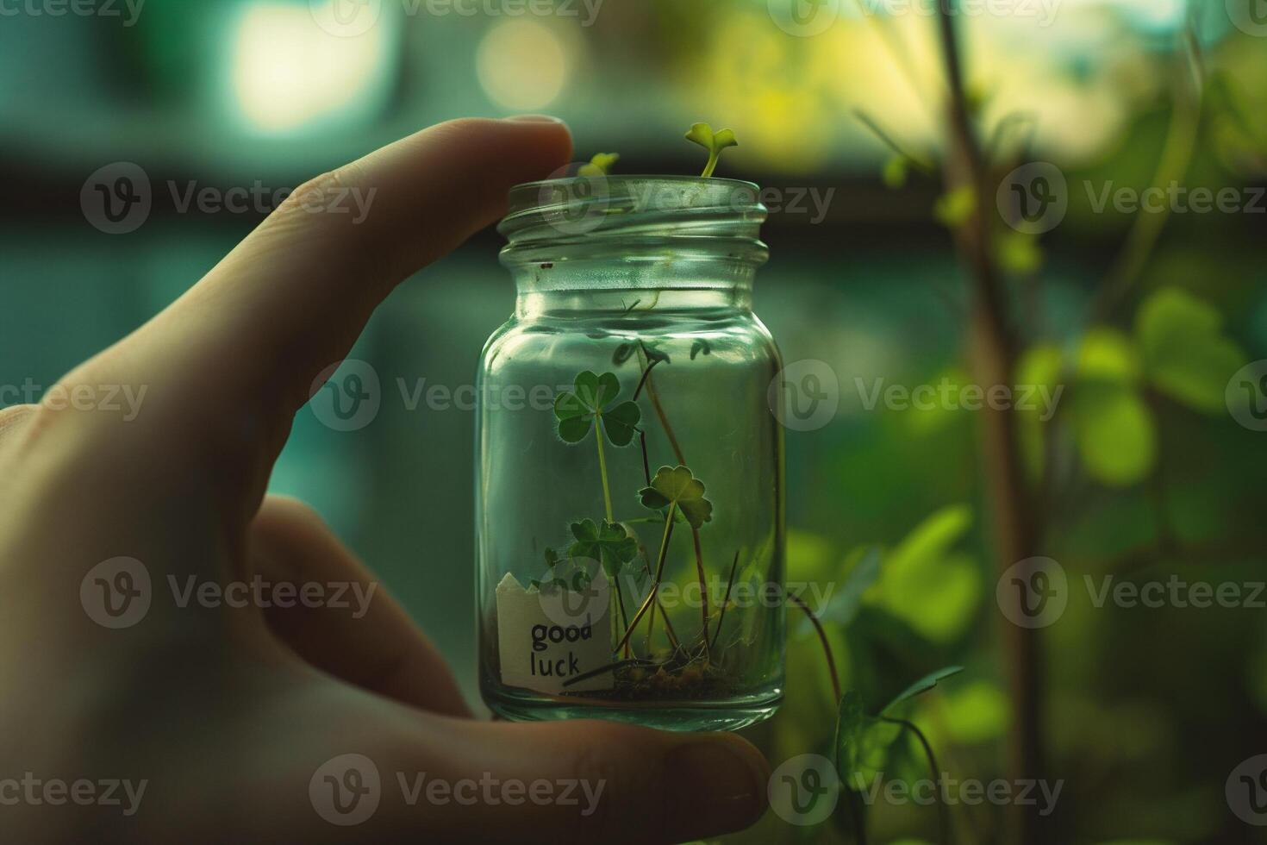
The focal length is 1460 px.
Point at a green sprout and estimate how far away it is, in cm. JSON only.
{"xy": [603, 426], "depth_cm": 21.4}
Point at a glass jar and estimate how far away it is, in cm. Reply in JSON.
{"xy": [631, 459], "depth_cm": 22.4}
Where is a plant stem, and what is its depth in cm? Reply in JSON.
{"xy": [682, 463], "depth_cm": 22.2}
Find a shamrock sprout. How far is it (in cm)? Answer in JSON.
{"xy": [673, 502], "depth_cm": 20.7}
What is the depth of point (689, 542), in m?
0.22
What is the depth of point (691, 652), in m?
0.21
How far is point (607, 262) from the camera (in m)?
0.22
